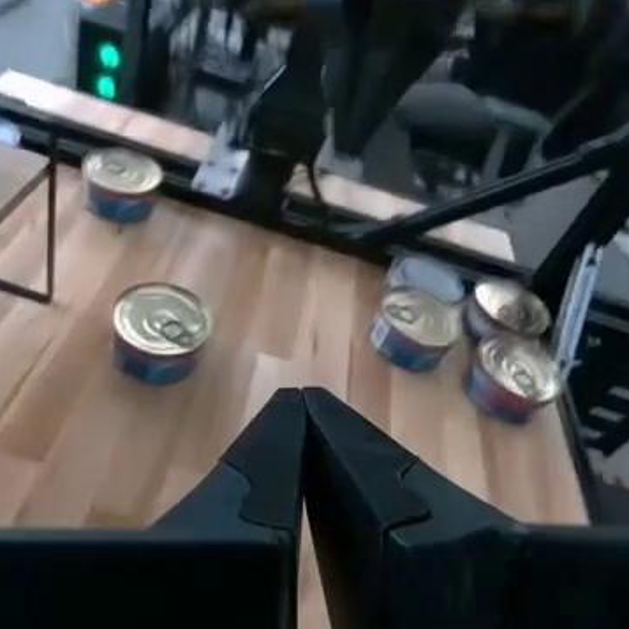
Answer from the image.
If the blue-labelled can seen at [162, 318] were pushed a little toward the left edge of the frame, would it get farther from the centre?
(A) yes (B) no
Answer: A
Is the gold-lidded can seen at [122, 173] lost if only the right half of the frame is kept?
(A) no (B) yes
Answer: B
After rotating the image 180 degrees, would the gold-lidded can seen at [122, 173] be shown lower than the blue-labelled can seen at [162, 318]?
(A) no (B) yes
Answer: B
